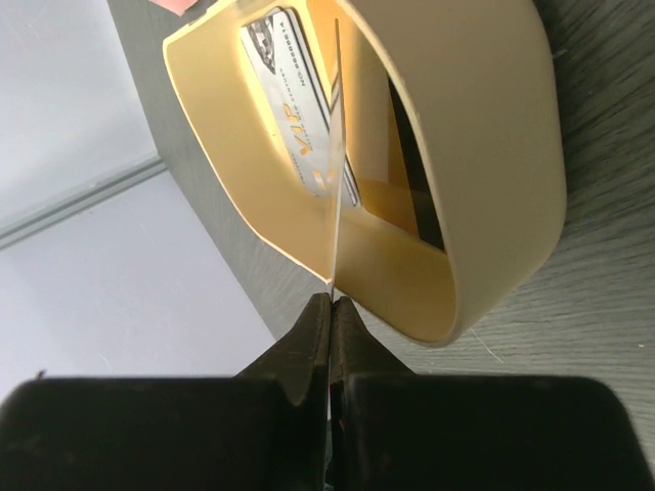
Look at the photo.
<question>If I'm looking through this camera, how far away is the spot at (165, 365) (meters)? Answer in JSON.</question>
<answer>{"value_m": 0.885}</answer>
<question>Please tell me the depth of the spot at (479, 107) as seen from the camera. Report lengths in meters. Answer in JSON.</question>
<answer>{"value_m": 0.078}</answer>
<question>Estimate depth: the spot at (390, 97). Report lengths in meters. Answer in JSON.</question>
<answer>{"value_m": 0.138}</answer>
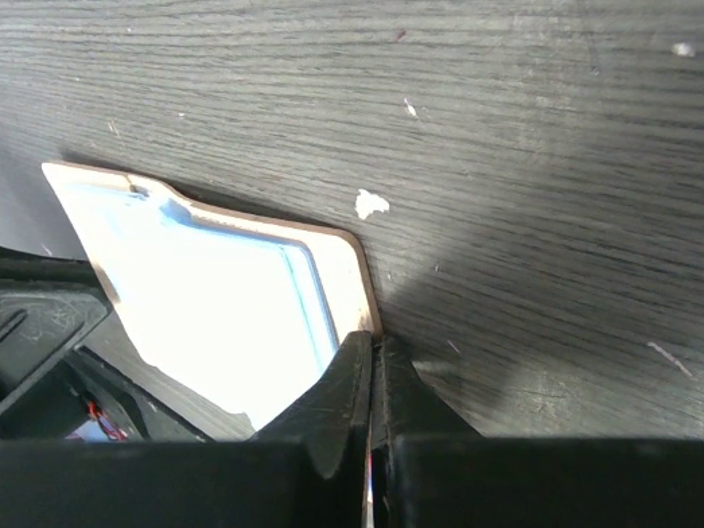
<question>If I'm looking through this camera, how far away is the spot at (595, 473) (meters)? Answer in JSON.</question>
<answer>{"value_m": 0.032}</answer>
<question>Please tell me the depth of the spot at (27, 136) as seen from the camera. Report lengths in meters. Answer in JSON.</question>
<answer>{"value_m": 0.247}</answer>
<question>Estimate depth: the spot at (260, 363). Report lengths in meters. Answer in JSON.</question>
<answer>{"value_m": 0.193}</answer>
